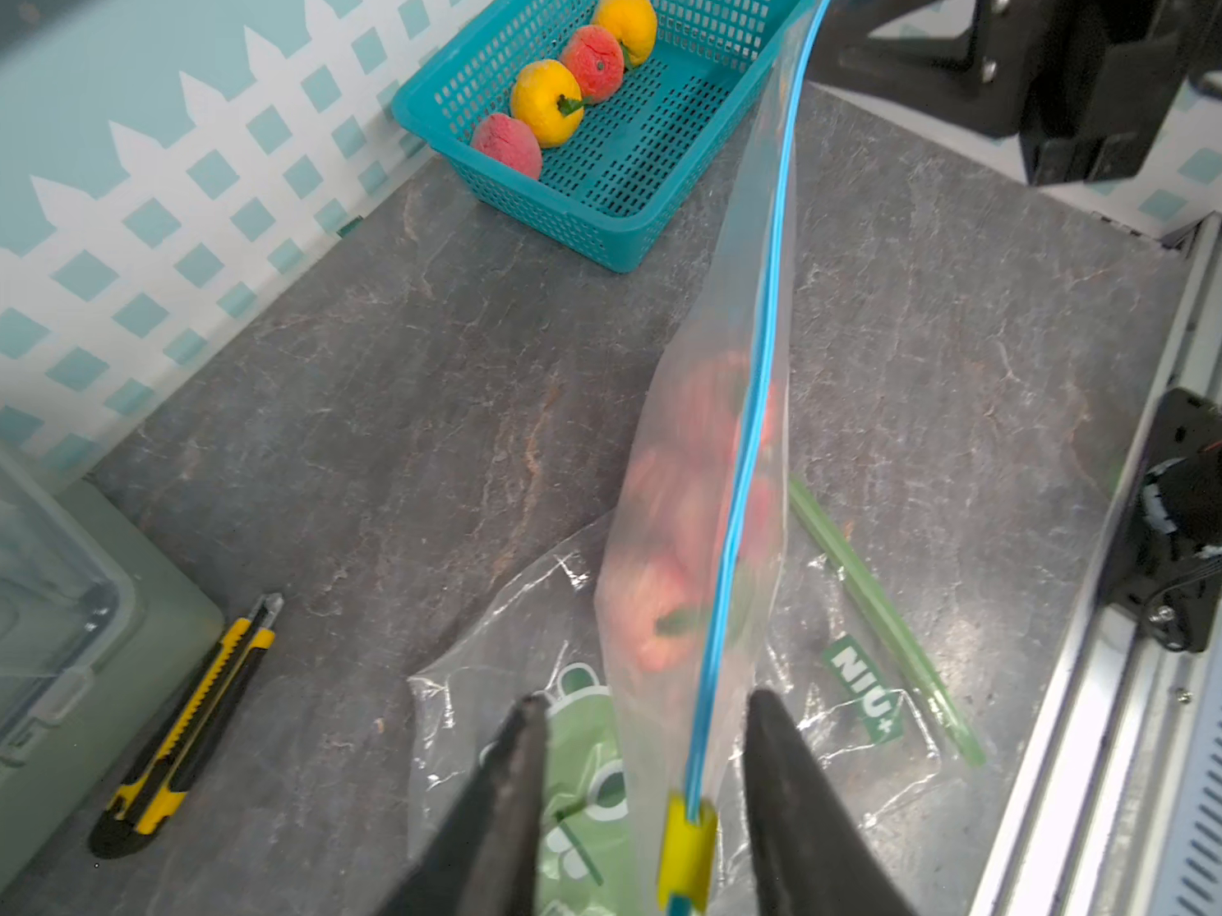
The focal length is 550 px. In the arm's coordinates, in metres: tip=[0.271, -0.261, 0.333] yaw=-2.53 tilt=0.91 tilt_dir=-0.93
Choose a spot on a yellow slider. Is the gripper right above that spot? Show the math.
Yellow slider: at (687, 849)
Where the gripper would land: (660, 704)
Offset right in the picture ≈ 0.007 m
Offset up in the picture ≈ -0.016 m
Picture right, in the arm's axes = (cos(yaw), sin(yaw)) = (cos(-2.53), sin(-2.53)) = (-0.819, -0.574)
Picture up, in the arm's axes = (-sin(yaw), cos(yaw)) = (0.574, -0.819)
Move = offset right × picture right + offset up × picture up = 0.007 × (-0.819, -0.574) + (-0.016) × (0.574, -0.819) = (-0.015, 0.009) m
New position = tip + move = (0.271, -0.261) + (-0.015, 0.009) = (0.256, -0.252) m
Length of the move = √((-0.015)² + 0.009²) = 0.017 m
Lined up (within 0.02 m)? 0.017 < 0.02, so yes
